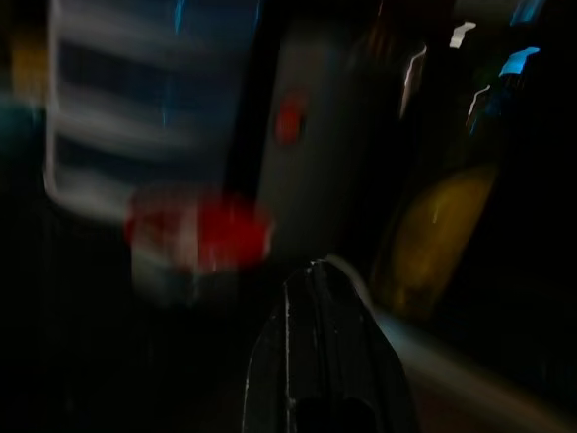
Query: What distance is point x=350, y=330 from the camera at?
A: 7.9 cm
B: 12.4 cm
C: 19.4 cm
D: 5.1 cm
Result: A
Query: Q: distance between point x=350, y=330 and point x=500, y=417?
A: 38.4 cm
B: 56.5 cm
Result: A
Query: Farther one, point x=288, y=320 or point x=395, y=311?
A: point x=288, y=320
B: point x=395, y=311
Result: B
Query: Am I right that point x=281, y=415 is closer to the camera than point x=302, y=102, or not?
A: No
B: Yes
Result: B
